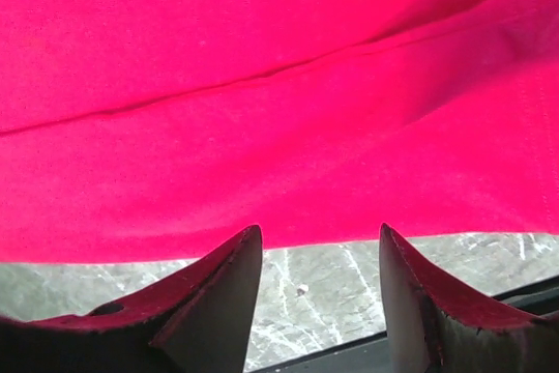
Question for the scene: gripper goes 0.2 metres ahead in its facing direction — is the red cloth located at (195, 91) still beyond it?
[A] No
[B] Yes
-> A
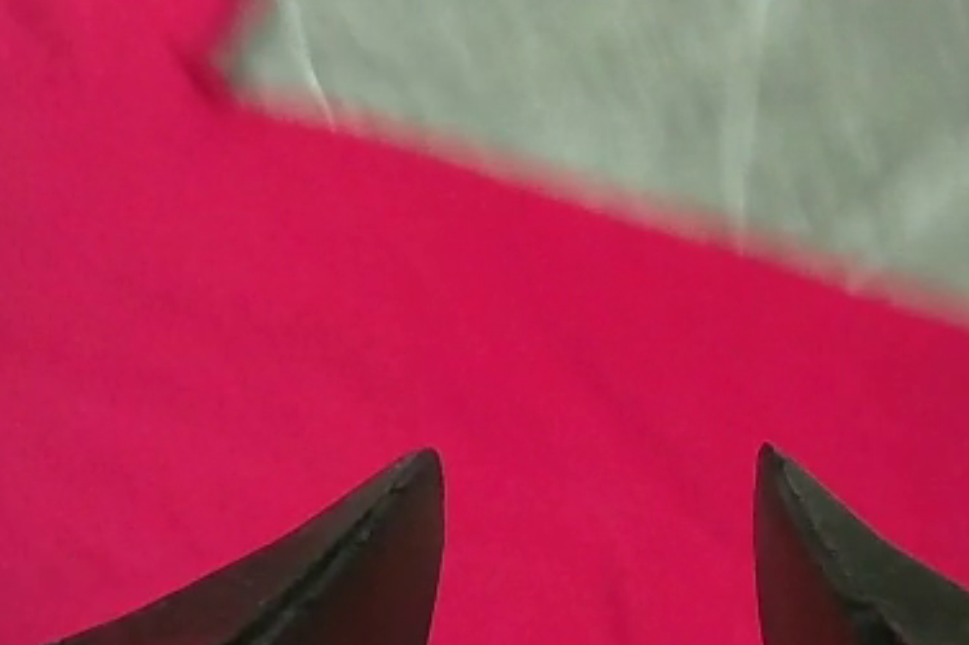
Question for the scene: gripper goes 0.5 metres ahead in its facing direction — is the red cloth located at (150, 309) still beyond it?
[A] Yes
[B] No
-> B
